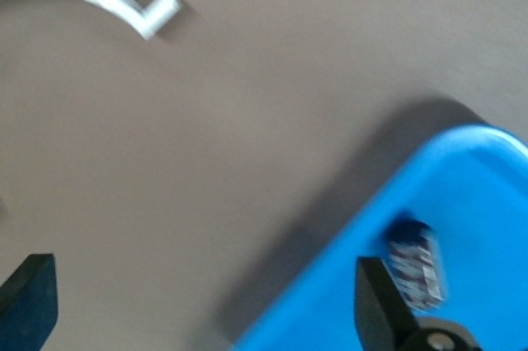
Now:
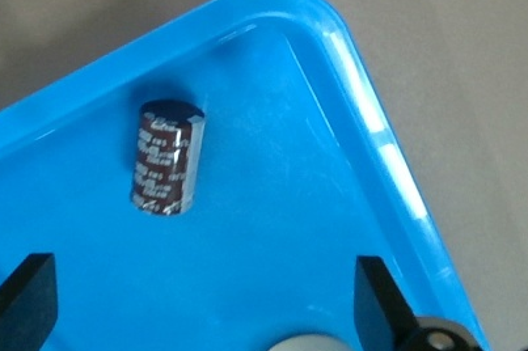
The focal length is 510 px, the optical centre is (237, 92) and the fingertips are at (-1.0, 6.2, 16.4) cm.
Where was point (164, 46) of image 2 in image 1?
[389, 196]
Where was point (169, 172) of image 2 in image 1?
[422, 278]
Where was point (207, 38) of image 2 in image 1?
[418, 180]
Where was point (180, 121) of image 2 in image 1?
[416, 239]
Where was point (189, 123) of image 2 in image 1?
[424, 238]
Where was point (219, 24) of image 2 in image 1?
[423, 168]
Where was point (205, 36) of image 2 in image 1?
[416, 179]
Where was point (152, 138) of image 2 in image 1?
[401, 258]
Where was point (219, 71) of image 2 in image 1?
[437, 197]
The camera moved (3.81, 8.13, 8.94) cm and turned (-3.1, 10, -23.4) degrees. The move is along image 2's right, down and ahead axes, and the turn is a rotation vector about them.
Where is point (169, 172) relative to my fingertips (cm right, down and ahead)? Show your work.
Same point in image 1: (422, 278)
Lens distortion: small
Without the rotation = (422, 278) rotated by (3.1, -10, 23.4) degrees = (249, 280)
Disparity in y = 280 - 172 = 108 px
Pixels from centre = 280 - 92 = 188 px
Depth = (focal length · move down - pixels from centre · move ahead) / disparity = (510 · 8.13 - 188 · 8.94) / 108 = (4146.3 - 1680.72) / 108 = 2465.58 / 108 = 22.8 cm
Right of the camera = (x - centre x) · depth / focal length = (169 - 237) · 22.8 / 510 = -3.0 cm
Down from the camera = (y - centre y) · depth / focal length = (172 - 92) · 22.8 / 510 = 3.6 cm
Offset = (right, down, depth) - fingertips = (-3.0, 3.6, 22.8) - (-1.0, 6.2, 16.4) = (-2.0, -2.6, 6.4) cm
If I closed now, would that point be between the fingertips? no
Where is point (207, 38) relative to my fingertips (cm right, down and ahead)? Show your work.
Same point in image 1: (418, 180)
Lens distortion: small
Without the rotation = (418, 180) rotated by (3.1, -10, 23.4) degrees = (282, 194)
Disparity in y = 194 - 38 = 156 px
Pixels from centre = 194 - 92 = 102 px
Depth = (focal length · move down - pixels from centre · move ahead) / disparity = (510 · 8.13 - 102 · 8.94) / 156 = (4146.3 - 911.88) / 156 = 3234.42 / 156 = 20.7 cm
Right of the camera = (x - centre x) · depth / focal length = (207 - 237) · 20.7 / 510 = -1.2 cm
Down from the camera = (y - centre y) · depth / focal length = (38 - 92) · 20.7 / 510 = -2.2 cm
Offset = (right, down, depth) - fingertips = (-1.2, -2.2, 20.7) - (-1.0, 6.2, 16.4) = (-0.2, -8.4, 4.3) cm
If I closed now, would that point be between the fingertips? no
